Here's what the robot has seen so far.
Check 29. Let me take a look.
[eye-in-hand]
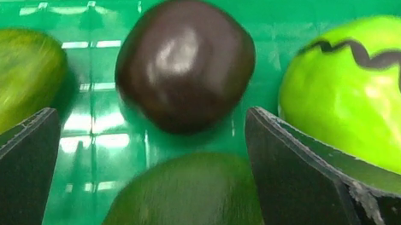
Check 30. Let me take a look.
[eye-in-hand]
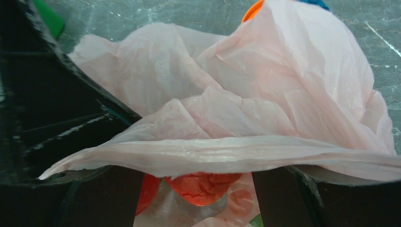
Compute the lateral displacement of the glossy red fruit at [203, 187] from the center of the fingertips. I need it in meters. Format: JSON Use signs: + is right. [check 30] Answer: {"right_m": 0.004}
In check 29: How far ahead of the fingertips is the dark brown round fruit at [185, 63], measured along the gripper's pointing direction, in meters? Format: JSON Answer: {"estimate_m": 0.021}
